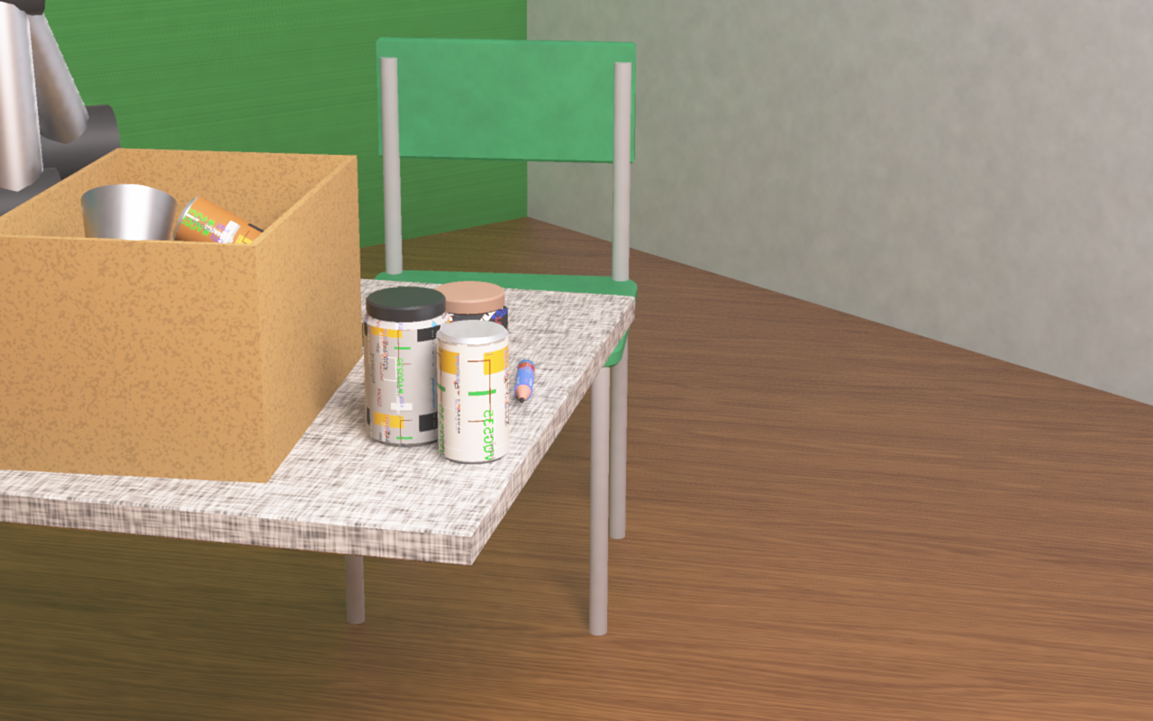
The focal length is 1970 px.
What is the depth value of the marker at pixel (524,380)? Answer in a sentence.
The depth at the marker at pixel (524,380) is 199 cm.
which of the point at (497,543) and the jar at pixel (403,364) does the camera see from farther away
Answer in a sentence.
From the camera's viewpoint, the farther of the point at (497,543) and the jar at pixel (403,364) is the point at (497,543).
What's the range from the camera to the can at pixel (473,391)? Answer in a sentence.
The depth at the can at pixel (473,391) is 179 cm.
Which is farther away in this picture, the point at (512,132) or the point at (512,374)? Answer in a sentence.
Of the point at (512,132) and the point at (512,374), the more remote from the camera is the point at (512,132).
Could you estimate how far the point at (111,333) is from the camera? Answer in a sentence.
The point at (111,333) appears at a camera distance of 174 cm.
